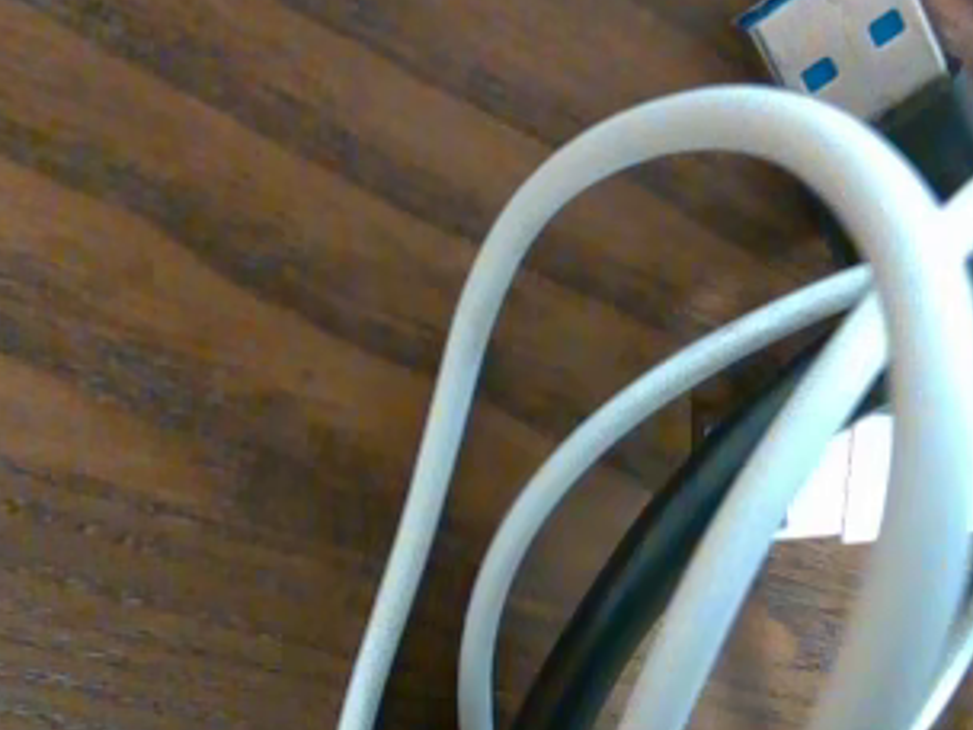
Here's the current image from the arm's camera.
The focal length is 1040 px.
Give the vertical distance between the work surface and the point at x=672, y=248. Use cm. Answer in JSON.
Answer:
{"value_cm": 0.0}
